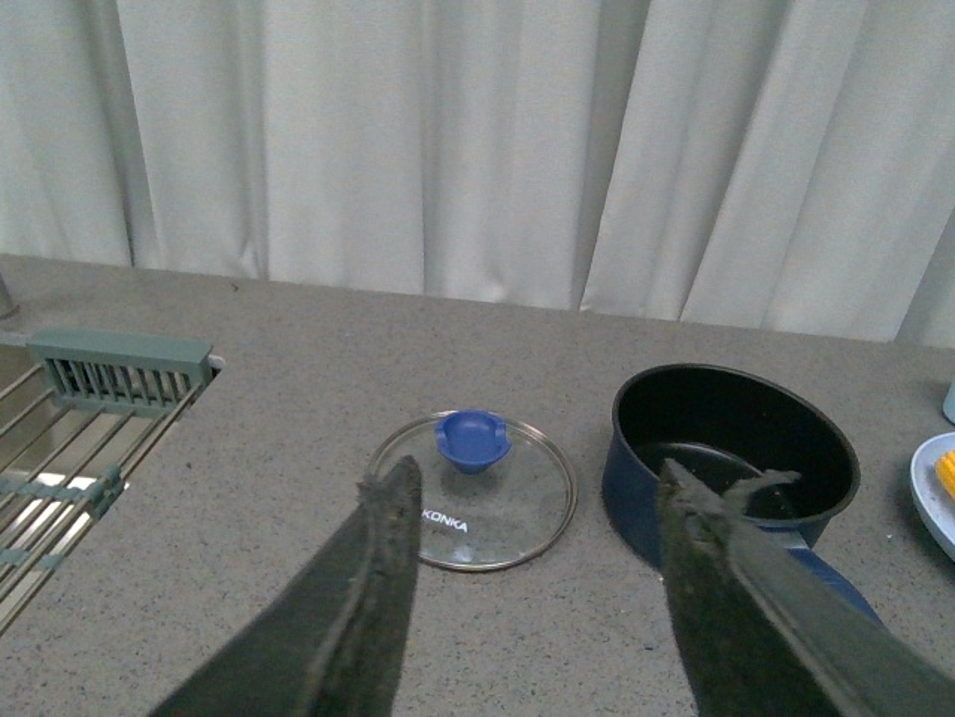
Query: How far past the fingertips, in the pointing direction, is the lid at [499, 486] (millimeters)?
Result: 291 millimeters.
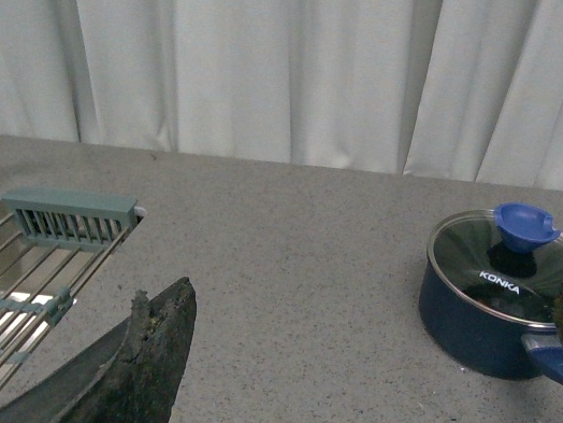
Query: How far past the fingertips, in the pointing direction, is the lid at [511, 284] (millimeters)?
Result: 223 millimeters.
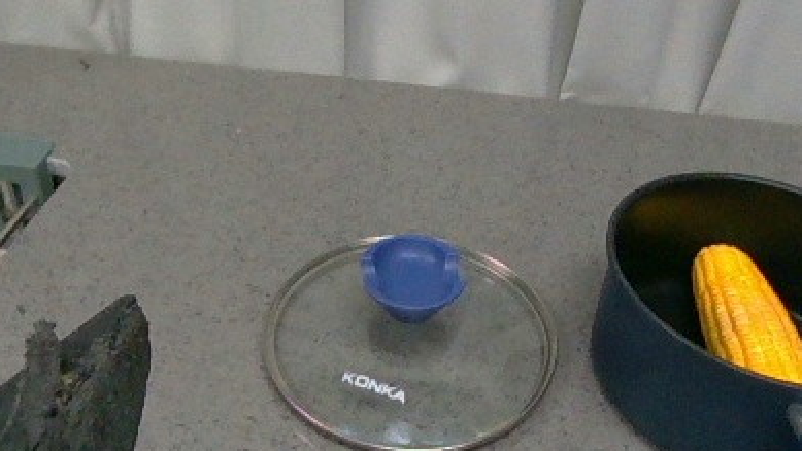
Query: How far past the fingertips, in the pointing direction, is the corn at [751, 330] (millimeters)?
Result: 244 millimeters.
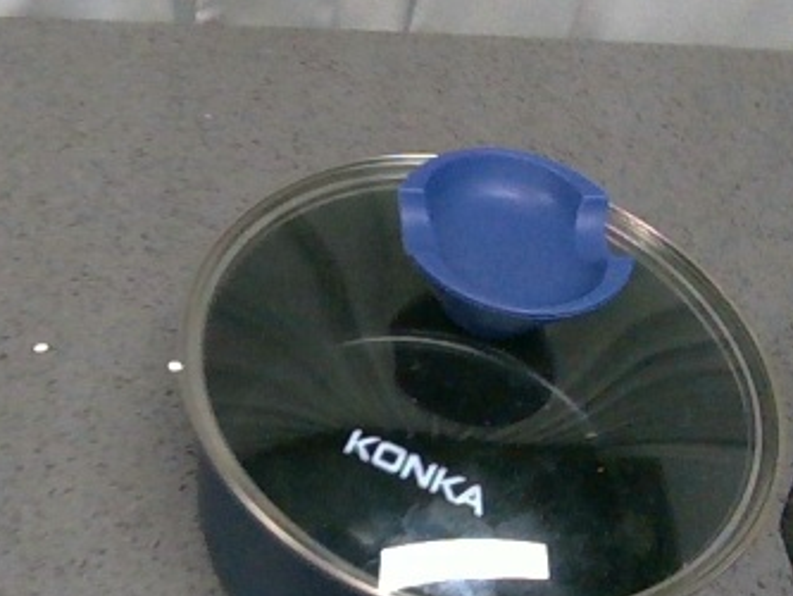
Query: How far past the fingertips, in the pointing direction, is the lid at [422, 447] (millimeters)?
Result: 115 millimeters.
